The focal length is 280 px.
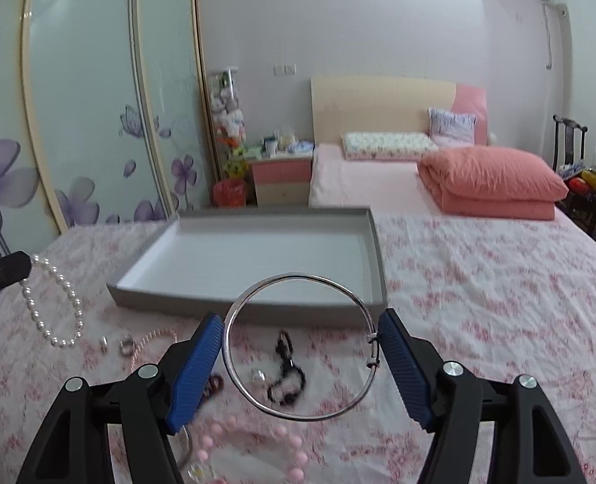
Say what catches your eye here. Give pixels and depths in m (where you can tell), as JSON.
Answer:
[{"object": "thin silver bangle", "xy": [302, 276]}, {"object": "pink bead bracelet", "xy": [252, 469]}, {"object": "pink pearl bracelet", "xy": [158, 338]}, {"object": "black bead bracelet", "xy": [286, 379]}, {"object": "shallow grey tray", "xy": [167, 302], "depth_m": 0.273}]

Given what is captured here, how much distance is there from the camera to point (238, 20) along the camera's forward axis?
1.68 metres

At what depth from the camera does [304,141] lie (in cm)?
211.0

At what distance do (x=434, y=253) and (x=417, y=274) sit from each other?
0.192 feet

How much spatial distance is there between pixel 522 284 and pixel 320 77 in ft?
6.80

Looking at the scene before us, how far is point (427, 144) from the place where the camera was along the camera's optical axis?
1691 mm

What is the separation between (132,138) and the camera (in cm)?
125.6

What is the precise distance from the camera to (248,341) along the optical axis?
25.2cm

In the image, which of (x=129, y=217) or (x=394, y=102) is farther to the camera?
(x=394, y=102)

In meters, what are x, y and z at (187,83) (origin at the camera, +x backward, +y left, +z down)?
(-1.736, 0.838, -1.196)

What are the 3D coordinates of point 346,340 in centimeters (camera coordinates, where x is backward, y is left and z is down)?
(-24.4, -4.5, 9.2)

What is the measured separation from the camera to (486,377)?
180mm

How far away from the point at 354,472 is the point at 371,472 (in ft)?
0.04

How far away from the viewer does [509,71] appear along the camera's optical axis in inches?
61.65

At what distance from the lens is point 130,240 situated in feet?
1.50

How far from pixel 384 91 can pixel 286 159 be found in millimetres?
947

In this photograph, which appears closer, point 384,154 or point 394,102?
point 384,154

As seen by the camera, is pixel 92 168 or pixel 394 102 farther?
pixel 394 102
